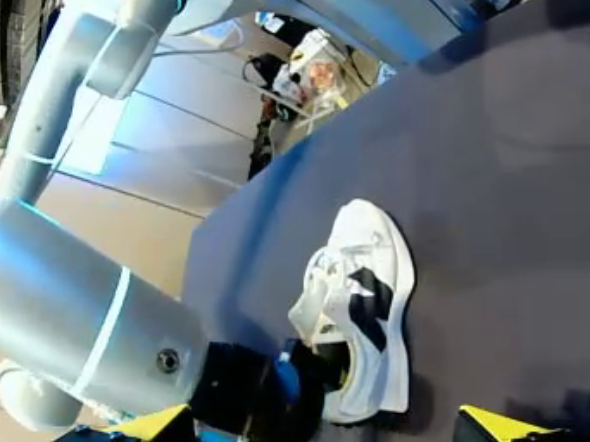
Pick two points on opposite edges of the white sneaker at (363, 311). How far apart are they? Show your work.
True size ≈ 13.0 cm
Endpoints: (292, 308), (402, 314)
Size in the image = sqrt((402 - 292)^2 + (314 - 308)^2) = 110 px
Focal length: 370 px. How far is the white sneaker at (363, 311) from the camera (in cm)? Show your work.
Depth = focal length * true size / size in the image = 370 * 13.0 / 110 = 43.7 cm
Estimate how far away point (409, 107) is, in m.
0.52
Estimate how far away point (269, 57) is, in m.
2.54
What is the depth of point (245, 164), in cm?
275.0
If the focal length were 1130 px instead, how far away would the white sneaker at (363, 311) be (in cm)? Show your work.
Depth = focal length * true size / size in the image = 1130 * 13.0 / 110 = 133.5 cm
